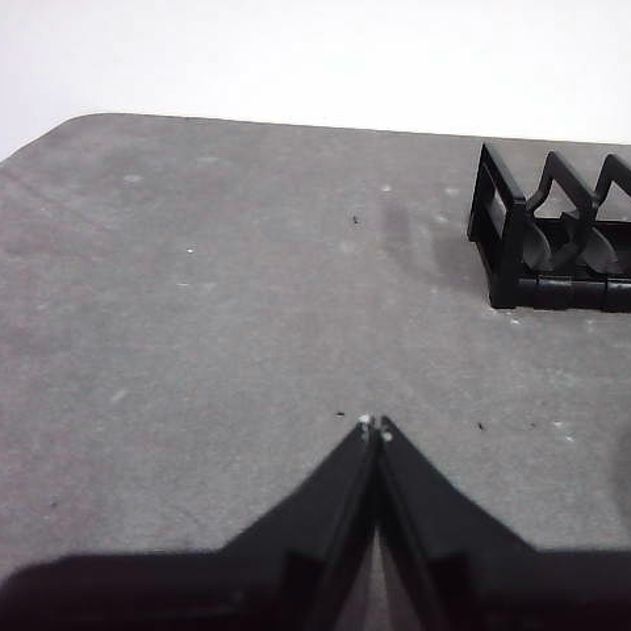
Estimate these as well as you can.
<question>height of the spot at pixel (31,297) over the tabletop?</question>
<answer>Approx. 0.0 cm</answer>
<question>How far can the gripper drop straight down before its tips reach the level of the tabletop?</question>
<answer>Approx. 11.8 cm</answer>
